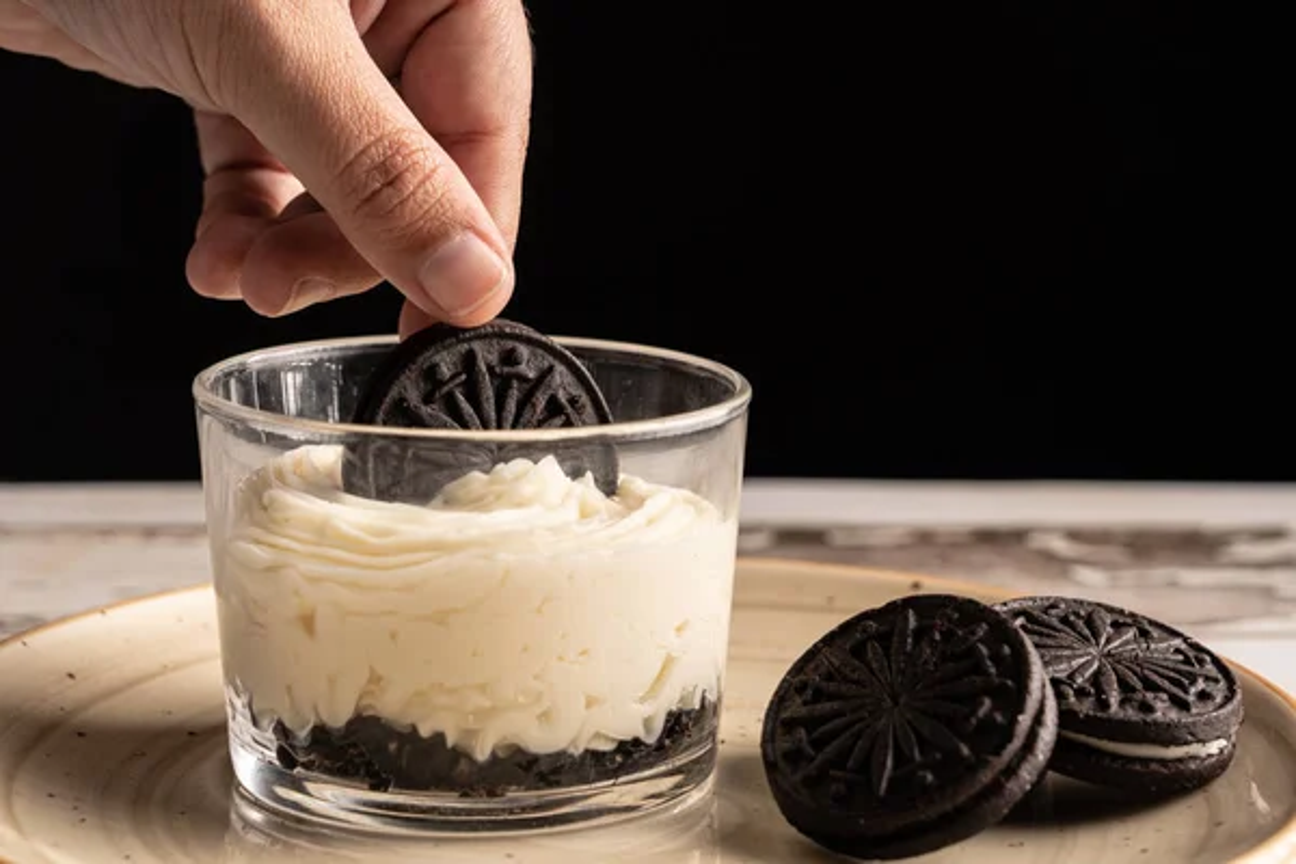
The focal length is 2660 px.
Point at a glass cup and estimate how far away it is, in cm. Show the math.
Location: (471, 592)
Edges: (217, 584), (726, 605)
Size in pixels = sqrt((726 - 217)**2 + (605 - 584)**2) = 509 px
True size ~ 8.4 cm
Distance from the camera = focal length * true size / size in pixels = 2660 * 8.4 / 509 = 43.9 cm
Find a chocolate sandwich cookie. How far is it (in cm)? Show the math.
Location: (474, 402)
Edges: (348, 446), (597, 389)
Size in pixels = sqrt((597 - 348)**2 + (446 - 389)**2) = 255 px
True size ~ 4.5 cm
Distance from the camera = focal length * true size / size in pixels = 2660 * 4.5 / 255 = 46.9 cm
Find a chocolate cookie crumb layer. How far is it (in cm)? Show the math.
Location: (465, 772)
Edges: (279, 763), (711, 737)
Size in pixels = sqrt((711 - 279)**2 + (763 - 737)**2) = 433 px
True size ~ 7.1 cm
Distance from the camera = focal length * true size / size in pixels = 2660 * 7.1 / 433 = 43.6 cm
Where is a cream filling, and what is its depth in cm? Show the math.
Location: (474, 603)
Edges: (219, 595), (729, 616)
Size in pixels = sqrt((729 - 219)**2 + (616 - 595)**2) = 510 px
True size ~ 8.3 cm
Distance from the camera = focal length * true size / size in pixels = 2660 * 8.3 / 510 = 43.3 cm
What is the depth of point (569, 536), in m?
0.428
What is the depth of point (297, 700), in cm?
43.8
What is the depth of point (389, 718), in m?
0.431
